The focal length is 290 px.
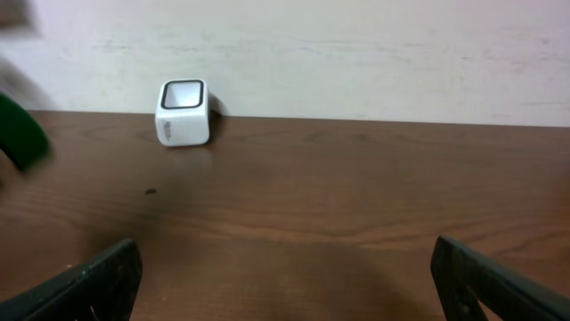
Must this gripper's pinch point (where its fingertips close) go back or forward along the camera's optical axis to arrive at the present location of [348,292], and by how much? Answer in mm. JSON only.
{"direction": "forward", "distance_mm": 171}

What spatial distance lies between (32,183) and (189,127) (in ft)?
0.780

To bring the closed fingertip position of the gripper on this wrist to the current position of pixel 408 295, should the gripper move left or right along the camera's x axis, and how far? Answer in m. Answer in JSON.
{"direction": "right", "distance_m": 0.115}

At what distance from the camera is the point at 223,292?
26.7cm

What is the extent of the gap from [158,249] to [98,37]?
0.485 metres

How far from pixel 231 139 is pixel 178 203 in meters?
0.186

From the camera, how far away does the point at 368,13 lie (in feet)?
1.633

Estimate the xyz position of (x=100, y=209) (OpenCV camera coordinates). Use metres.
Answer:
(-0.233, 0.065, 0.367)

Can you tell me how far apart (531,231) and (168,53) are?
0.636 metres

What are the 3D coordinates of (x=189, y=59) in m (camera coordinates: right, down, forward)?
(-0.185, -0.199, 0.573)

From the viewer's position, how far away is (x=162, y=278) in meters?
0.279

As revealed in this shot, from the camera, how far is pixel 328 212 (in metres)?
0.359

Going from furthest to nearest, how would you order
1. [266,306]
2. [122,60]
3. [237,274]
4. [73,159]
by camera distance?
[122,60]
[73,159]
[237,274]
[266,306]

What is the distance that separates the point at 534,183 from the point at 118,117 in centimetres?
75.6

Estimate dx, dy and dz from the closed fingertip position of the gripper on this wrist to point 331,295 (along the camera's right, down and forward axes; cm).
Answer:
(4.5, 8.9, 16.8)

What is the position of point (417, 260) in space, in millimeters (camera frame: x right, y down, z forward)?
(138, 104, 295)

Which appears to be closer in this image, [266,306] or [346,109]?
[266,306]

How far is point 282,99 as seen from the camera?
59.5cm

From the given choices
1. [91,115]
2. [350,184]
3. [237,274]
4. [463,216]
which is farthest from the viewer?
[91,115]

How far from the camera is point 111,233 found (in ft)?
1.092

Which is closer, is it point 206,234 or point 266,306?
point 266,306

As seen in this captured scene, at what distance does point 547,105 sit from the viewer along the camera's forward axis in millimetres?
544

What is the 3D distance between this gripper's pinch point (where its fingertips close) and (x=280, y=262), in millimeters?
213

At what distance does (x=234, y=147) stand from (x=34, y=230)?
0.943 ft

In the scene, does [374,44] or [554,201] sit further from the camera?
[374,44]

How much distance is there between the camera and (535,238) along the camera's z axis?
31.7cm

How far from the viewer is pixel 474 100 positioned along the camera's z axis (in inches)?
21.80
